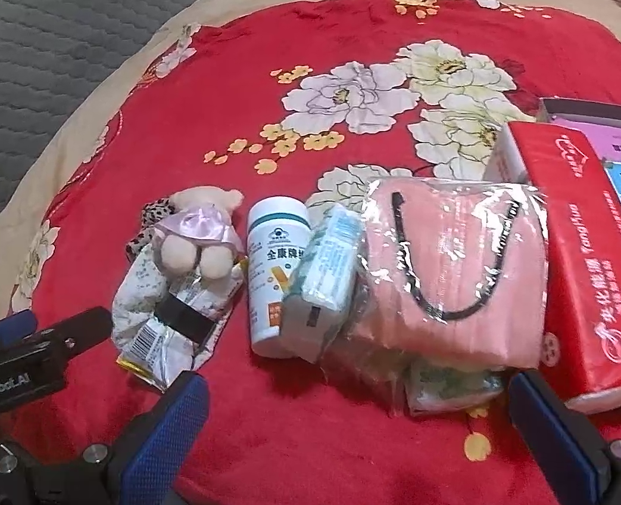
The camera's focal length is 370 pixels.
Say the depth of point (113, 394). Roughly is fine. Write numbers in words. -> Twenty-five centimetres
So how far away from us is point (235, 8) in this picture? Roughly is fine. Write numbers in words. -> Seventy-four centimetres
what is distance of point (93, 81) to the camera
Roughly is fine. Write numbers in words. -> Sixty-eight centimetres
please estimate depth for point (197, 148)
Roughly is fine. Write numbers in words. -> Forty centimetres
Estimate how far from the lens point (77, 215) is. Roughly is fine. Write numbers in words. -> Thirty-nine centimetres
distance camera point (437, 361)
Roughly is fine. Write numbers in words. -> Sixteen centimetres
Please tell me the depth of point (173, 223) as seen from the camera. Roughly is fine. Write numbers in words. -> Twenty-four centimetres
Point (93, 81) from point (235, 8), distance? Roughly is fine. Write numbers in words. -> Thirty-eight centimetres
